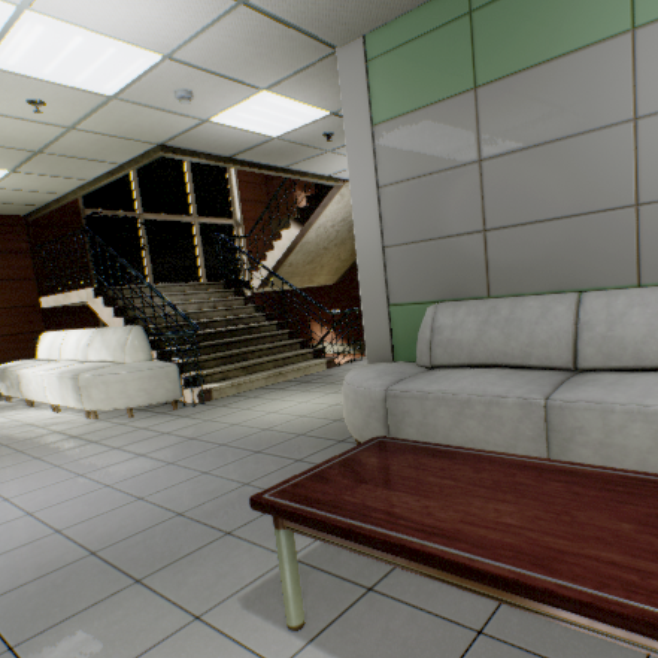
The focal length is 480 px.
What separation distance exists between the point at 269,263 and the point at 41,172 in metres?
4.21

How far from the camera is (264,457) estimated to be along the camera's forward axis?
388 cm

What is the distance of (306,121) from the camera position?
581cm

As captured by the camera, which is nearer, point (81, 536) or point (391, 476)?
point (391, 476)

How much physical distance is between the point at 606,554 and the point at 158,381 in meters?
5.68

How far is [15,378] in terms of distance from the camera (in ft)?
25.8

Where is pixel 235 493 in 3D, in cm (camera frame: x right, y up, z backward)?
(-61, -111, -320)

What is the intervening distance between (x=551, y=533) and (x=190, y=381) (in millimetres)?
5621

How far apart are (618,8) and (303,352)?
6.32 metres

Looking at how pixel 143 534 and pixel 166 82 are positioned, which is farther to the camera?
pixel 166 82

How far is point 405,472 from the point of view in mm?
1812

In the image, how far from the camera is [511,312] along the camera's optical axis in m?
3.23

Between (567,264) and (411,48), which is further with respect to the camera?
(411,48)

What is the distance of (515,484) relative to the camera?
5.16 feet

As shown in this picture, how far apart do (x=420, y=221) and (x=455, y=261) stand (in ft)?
1.51

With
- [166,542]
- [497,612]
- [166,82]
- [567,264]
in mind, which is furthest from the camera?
[166,82]

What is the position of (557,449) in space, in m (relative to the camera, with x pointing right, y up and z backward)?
(1.23, -0.65, -2.41)

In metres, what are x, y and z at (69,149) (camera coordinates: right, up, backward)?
(-3.09, 2.14, -6.24)

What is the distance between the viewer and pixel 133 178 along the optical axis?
11.4 metres

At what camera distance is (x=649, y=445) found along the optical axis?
2.11m

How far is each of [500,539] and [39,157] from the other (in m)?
7.10

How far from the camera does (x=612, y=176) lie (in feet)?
9.44

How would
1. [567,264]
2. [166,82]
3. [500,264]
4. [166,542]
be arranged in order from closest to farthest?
[166,542], [567,264], [500,264], [166,82]
